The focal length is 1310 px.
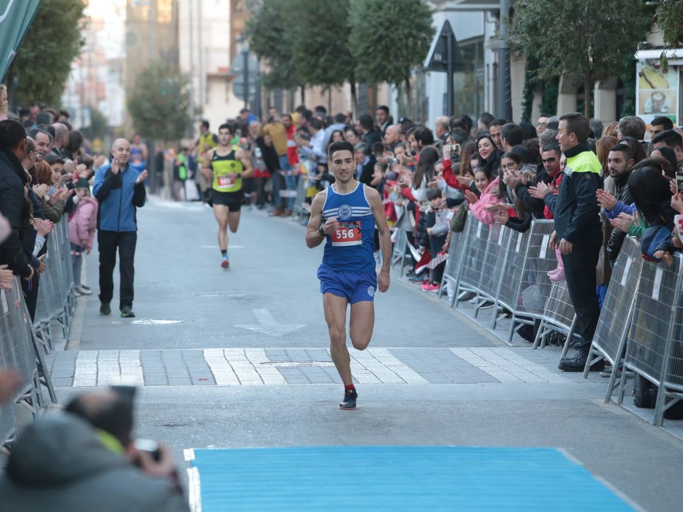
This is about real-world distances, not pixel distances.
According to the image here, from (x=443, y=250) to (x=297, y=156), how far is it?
13.6m

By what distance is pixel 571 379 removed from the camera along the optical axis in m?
10.4

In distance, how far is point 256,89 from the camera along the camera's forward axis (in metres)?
44.1

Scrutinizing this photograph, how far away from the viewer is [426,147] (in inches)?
682

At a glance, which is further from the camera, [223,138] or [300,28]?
[300,28]

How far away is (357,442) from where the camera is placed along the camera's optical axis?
7.90 meters

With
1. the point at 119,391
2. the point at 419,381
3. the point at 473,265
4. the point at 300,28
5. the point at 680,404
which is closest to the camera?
the point at 119,391

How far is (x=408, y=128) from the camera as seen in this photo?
21.0 meters

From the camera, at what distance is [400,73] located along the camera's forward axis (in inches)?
1120

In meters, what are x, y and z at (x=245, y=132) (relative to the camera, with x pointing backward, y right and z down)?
(-33.91, -2.49, -3.18)

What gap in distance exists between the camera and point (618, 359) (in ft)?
30.7

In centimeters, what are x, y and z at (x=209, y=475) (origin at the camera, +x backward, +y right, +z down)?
(-701, -71, 117)

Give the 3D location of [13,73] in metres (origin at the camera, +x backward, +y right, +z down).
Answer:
(-30.98, -7.73, -4.31)

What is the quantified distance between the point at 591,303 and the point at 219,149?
10048 mm

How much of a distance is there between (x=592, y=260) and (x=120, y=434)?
7911mm

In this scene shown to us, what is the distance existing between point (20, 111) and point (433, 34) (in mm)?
9058

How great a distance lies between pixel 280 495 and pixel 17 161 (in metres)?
3.56

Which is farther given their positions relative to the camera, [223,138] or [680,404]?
[223,138]

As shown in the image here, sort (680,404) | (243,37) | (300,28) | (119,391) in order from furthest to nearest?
(243,37), (300,28), (680,404), (119,391)

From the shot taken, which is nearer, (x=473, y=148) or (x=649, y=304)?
(x=649, y=304)

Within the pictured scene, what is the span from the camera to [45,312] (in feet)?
38.7

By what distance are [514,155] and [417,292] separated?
396 centimetres

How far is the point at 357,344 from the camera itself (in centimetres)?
925
